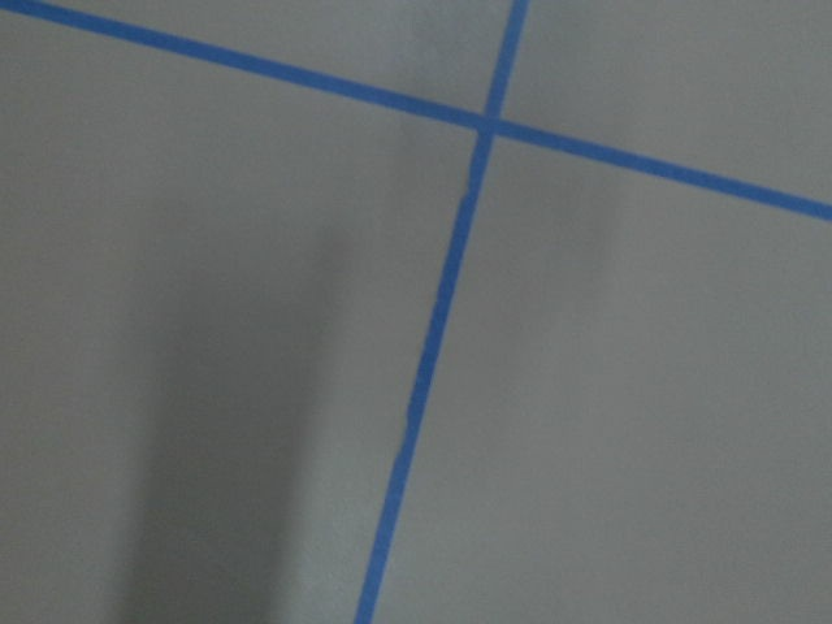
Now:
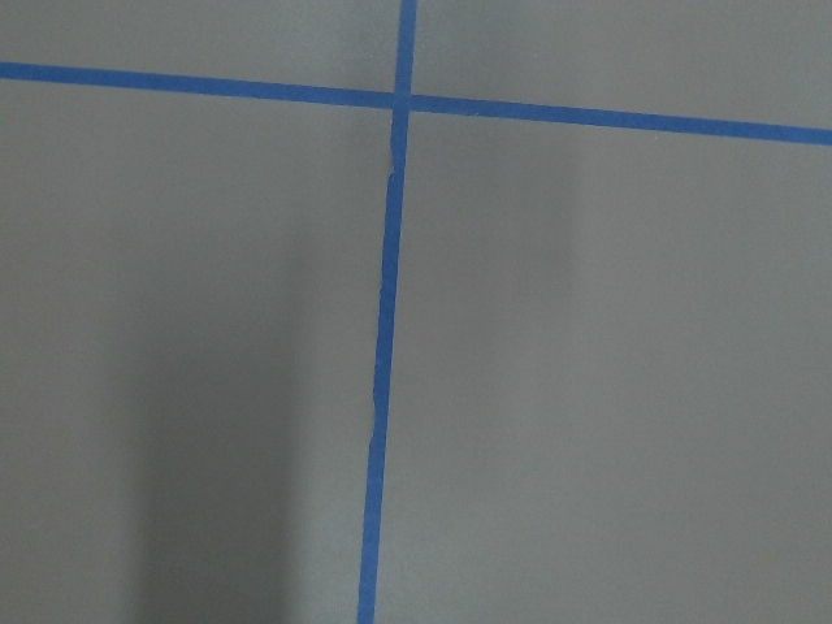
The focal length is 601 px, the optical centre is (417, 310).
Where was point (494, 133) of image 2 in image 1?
[575, 171]
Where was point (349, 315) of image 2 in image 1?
[397, 328]
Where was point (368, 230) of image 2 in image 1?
[432, 247]
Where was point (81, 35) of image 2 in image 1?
out of view
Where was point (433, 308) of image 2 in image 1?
[483, 337]
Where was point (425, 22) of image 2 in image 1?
[526, 49]
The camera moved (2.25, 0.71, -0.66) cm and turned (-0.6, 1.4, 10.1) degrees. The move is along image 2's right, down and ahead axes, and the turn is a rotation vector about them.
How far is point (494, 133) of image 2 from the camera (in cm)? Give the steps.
Match in image 1: (575, 171)
Lens distortion: small
Corrected for the turn = (575, 171) rotated by (0.6, -1.4, -10.1) degrees = (533, 141)
Shift in x = 533 - 494 = 39 px
Pixels from centre = 533 - 417 = 116 px
Depth = (focal length * move right - pixels from centre * move ahead) / shift = (601 * 2.25 - 116 * (-0.66)) / 39 = (1352.25 - (-76.56)) / 39 = 1428.81 / 39 = 36.6 cm
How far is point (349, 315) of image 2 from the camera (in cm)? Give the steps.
Match in image 1: (397, 328)
Lens distortion: small
Corrected for the turn = (397, 328) rotated by (0.6, -1.4, -10.1) degrees = (385, 326)
Shift in x = 385 - 349 = 36 px
Pixels from centre = 385 - 417 = -32 px
Depth = (focal length * move right - pixels from centre * move ahead) / shift = (601 * 2.25 - (-32) * (-0.66)) / 36 = (1352.25 - 21.12) / 36 = 1331.13 / 36 = 37.0 cm
